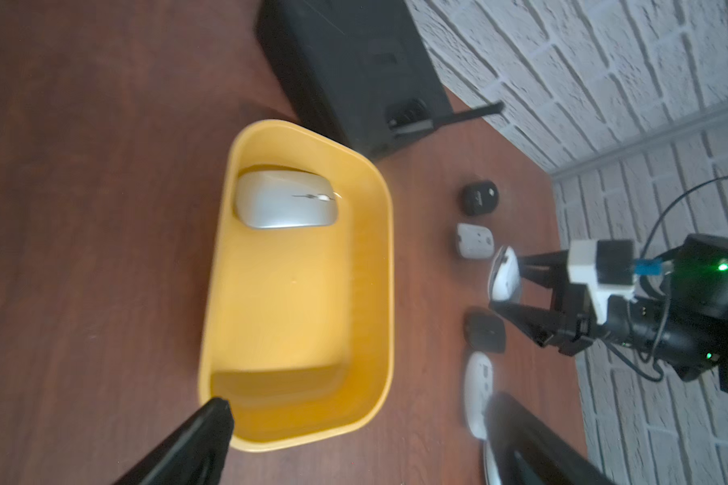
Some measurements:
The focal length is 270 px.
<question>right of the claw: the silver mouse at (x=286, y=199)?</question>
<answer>No.</answer>
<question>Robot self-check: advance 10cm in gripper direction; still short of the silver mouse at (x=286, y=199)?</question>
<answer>Yes.</answer>
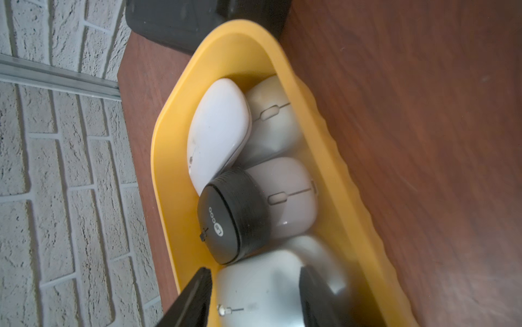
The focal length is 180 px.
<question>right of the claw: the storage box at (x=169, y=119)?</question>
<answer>No.</answer>
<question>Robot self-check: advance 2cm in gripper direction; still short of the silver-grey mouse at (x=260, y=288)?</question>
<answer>No.</answer>
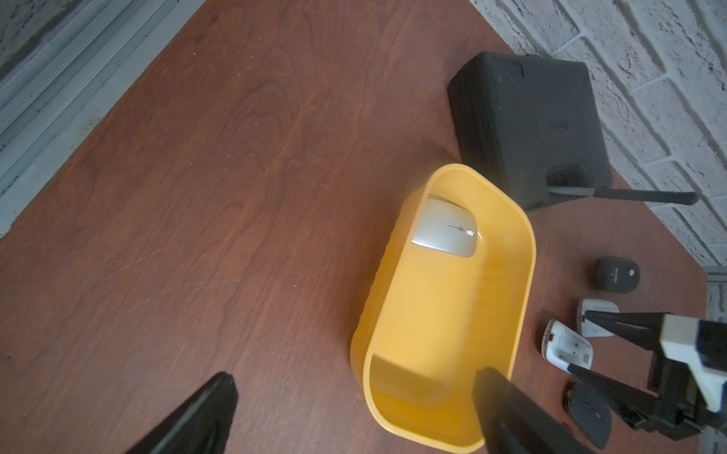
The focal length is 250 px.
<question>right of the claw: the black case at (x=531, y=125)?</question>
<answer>Yes.</answer>
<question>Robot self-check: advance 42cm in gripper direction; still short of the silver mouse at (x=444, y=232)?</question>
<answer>No.</answer>
